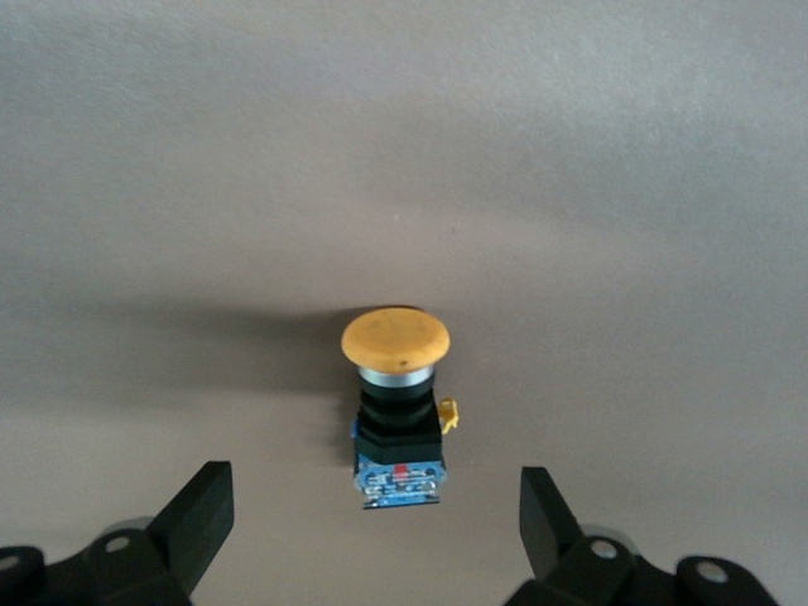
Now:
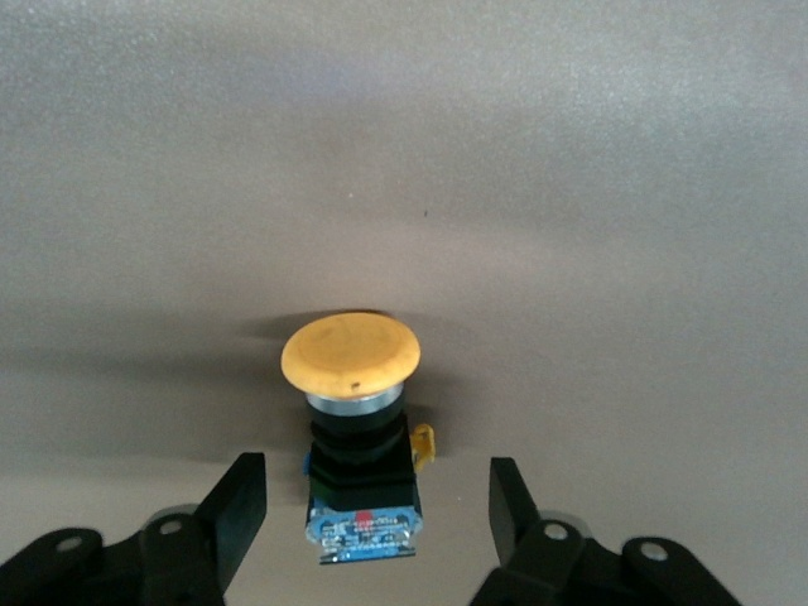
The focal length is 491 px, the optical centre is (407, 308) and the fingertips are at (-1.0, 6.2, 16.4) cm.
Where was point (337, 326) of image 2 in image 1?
[384, 318]
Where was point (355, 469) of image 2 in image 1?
[396, 431]
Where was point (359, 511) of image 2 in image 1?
[397, 465]
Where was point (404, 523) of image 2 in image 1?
[432, 475]
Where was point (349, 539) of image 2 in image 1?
[388, 488]
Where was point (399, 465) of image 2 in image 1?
[430, 428]
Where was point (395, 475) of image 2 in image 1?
[427, 436]
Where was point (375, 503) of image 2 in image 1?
[410, 458]
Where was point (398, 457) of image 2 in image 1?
[430, 422]
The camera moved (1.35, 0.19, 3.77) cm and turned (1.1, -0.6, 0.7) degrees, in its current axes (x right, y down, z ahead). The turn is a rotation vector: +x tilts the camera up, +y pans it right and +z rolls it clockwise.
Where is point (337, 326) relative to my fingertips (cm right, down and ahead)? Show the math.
Same point in image 1: (384, 318)
Lens distortion: small
Corrected for the turn = (384, 318) rotated by (-1.1, 0.6, -0.7) degrees = (389, 328)
Shift in x = 389 − 337 = 52 px
Pixels from centre = 389 − 407 = -18 px
Depth = (focal length × move right − pixels from centre × move ahead) / shift = (491 × 1.35 − (-18) × 3.77) / 52 = (662.85 − (-67.86)) / 52 = 730.71 / 52 = 14.1 cm
Right of the camera = (x − centre x) × depth / focal length = (337 − 407) × 14.1 / 491 = -2.0 cm
Down from the camera = (y − centre y) × depth / focal length = (326 − 308) × 14.1 / 491 = 0.5 cm
Offset = (right, down, depth) − fingertips = (-2.0, 0.5, 14.1) − (-1.0, 6.2, 16.4) = (-1.0, -5.7, -2.3) cm
Is that point where the fingertips would close? no
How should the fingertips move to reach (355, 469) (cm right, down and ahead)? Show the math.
Same point in image 1: (396, 431)
Lens distortion: small
Corrected for the turn = (396, 431) rotated by (-1.1, 0.6, -0.7) degrees = (403, 441)
Shift in x = 403 − 355 = 48 px
Pixels from centre = 403 − 407 = -4 px
Depth = (focal length × move right − pixels from centre × move ahead) / shift = (491 × 1.35 − (-4) × 3.77) / 48 = (662.85 − (-15.08)) / 48 = 677.93 / 48 = 14.1 cm
Right of the camera = (x − centre x) × depth / focal length = (355 − 407) × 14.1 / 491 = -1.5 cm
Down from the camera = (y − centre y) × depth / focal length = (469 − 308) × 14.1 / 491 = 4.6 cm
Offset = (right, down, depth) − fingertips = (-1.5, 4.6, 14.1) − (-1.0, 6.2, 16.4) = (-0.5, -1.6, -2.3) cm
Is that point where the fingertips would close? maybe
